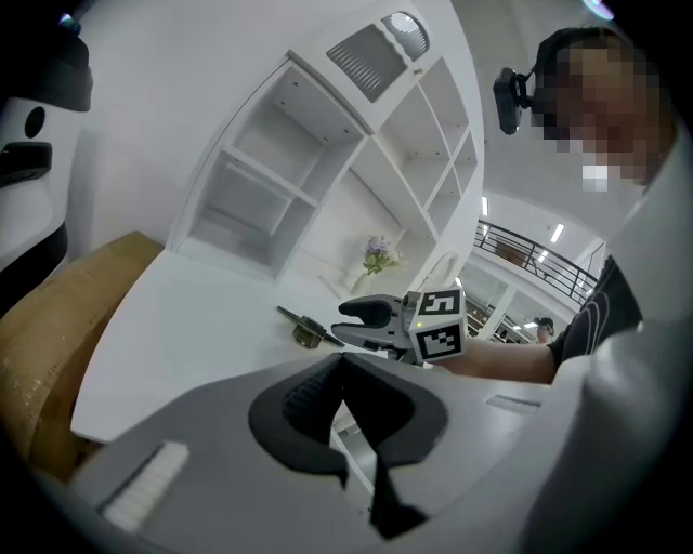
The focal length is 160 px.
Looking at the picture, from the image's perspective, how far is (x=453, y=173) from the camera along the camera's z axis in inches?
26.16

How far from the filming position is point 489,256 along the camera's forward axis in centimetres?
357.6

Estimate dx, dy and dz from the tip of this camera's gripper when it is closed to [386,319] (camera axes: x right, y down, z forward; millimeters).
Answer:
(61, 21, 150)

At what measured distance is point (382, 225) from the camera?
0.901 meters

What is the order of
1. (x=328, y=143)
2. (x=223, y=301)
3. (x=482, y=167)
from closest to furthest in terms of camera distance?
(x=223, y=301), (x=328, y=143), (x=482, y=167)

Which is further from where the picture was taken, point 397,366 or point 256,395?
point 397,366

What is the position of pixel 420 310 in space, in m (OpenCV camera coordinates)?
(0.102, 0.047, 0.203)

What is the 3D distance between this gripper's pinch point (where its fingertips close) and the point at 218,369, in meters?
0.175

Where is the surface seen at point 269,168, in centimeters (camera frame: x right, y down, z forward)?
(-25.8, -36.9, 47.4)

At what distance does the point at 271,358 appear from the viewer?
8.69 inches

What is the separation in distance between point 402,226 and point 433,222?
19.9 cm

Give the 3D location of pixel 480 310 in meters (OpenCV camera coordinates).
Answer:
(4.371, 1.126, 4.299)

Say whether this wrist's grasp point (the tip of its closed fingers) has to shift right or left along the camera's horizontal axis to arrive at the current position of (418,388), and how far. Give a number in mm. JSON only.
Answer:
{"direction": "right", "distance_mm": 25}

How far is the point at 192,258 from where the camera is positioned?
0.291 meters

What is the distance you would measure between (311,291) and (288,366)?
49.5 cm

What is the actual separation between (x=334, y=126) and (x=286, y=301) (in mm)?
519

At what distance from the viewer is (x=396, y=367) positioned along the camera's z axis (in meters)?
0.083

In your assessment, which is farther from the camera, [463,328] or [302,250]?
[302,250]

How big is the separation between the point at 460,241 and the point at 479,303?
4.085m

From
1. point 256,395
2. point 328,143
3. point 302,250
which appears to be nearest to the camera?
point 256,395

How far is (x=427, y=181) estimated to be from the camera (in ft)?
2.161

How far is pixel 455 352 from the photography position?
0.175 metres

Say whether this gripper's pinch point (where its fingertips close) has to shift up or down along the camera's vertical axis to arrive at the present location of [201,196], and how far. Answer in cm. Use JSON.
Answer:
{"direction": "up", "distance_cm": 23.7}

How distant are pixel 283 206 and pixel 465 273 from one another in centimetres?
547.7

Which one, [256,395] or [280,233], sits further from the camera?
[280,233]

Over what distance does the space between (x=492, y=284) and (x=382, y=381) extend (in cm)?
556.0

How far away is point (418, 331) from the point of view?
177 millimetres
